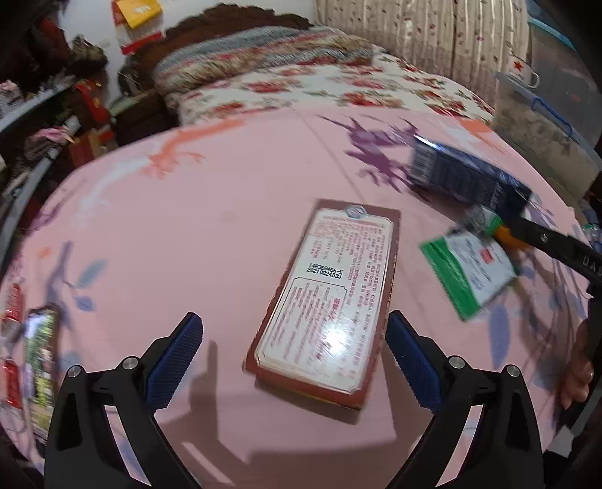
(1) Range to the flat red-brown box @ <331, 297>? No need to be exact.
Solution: 117 millimeters, roughly.
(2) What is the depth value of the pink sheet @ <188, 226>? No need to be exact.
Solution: Depth: 183 millimeters.
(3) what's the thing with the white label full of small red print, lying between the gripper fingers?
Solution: a red-brown box
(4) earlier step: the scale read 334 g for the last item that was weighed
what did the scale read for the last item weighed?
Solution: 334 g
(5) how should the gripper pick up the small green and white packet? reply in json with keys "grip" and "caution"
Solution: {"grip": "pinch it gently by an edge", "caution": "don't squeeze hard, it could crumple or burst"}
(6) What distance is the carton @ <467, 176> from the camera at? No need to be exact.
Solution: The carton @ <467, 176> sits about 149 millimeters away.
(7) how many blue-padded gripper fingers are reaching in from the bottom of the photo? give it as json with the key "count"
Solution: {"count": 2}
